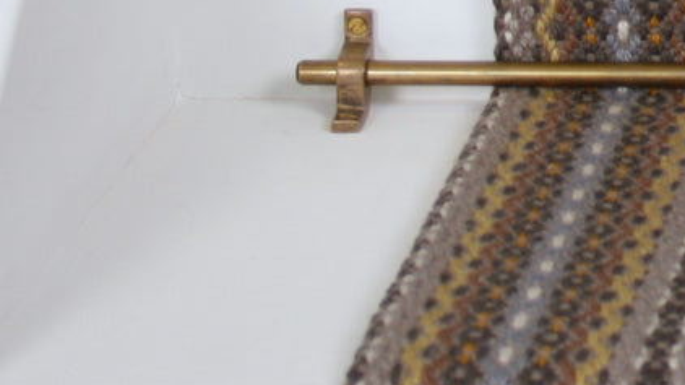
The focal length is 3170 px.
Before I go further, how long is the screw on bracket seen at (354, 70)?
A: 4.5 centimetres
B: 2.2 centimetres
A
